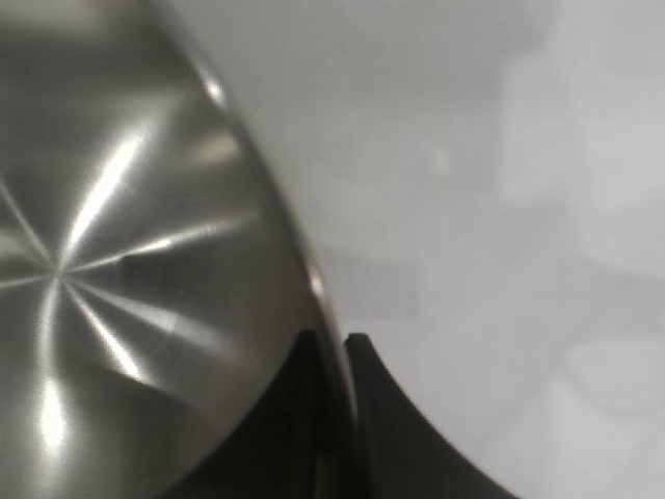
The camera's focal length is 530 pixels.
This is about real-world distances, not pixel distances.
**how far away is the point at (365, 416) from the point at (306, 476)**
19 millimetres

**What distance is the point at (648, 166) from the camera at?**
177 millimetres

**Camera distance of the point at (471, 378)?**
206 millimetres

